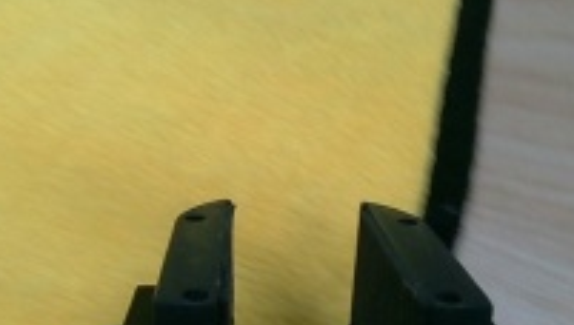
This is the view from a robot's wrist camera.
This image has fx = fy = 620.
### How far away from the viewer does the surface at <344, 218> sit? Reply in plain English.
Looking through the camera, the surface at <344, 218> is about 12.8 centimeters away.

### What's the z-distance of the surface at <127, 27> from the camera? Reply in plain English.
Looking through the camera, the surface at <127, 27> is about 15.2 centimeters away.

### Which is at a greater distance from the camera, the surface at <241, 132> or the surface at <301, 317>? Reply in plain English.
Between the surface at <301, 317> and the surface at <241, 132>, the one that lies farther from the camera is the surface at <241, 132>.

### What's the distance between the surface at <561, 315> and the surface at <524, 249>? Reply in plain English.
The vector from the surface at <561, 315> to the surface at <524, 249> has a length of 1.5 centimeters.

